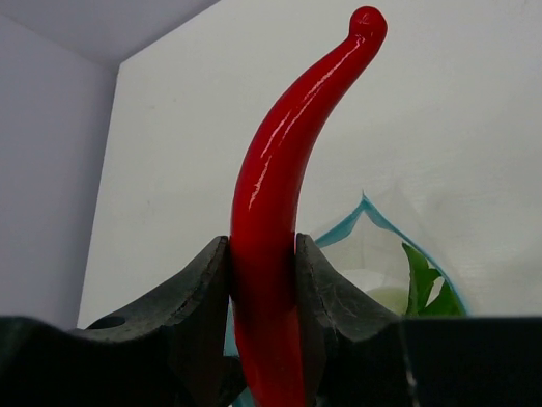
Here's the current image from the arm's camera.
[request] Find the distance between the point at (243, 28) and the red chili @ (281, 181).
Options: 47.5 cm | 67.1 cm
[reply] 47.5 cm
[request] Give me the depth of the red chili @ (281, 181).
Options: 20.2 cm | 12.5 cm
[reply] 12.5 cm
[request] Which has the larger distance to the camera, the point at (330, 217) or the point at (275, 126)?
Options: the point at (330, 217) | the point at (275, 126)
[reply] the point at (330, 217)
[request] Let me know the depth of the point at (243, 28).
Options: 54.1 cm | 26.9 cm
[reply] 54.1 cm
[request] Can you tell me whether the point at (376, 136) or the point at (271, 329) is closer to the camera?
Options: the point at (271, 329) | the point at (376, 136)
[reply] the point at (271, 329)
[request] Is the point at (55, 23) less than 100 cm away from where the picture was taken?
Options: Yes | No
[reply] Yes
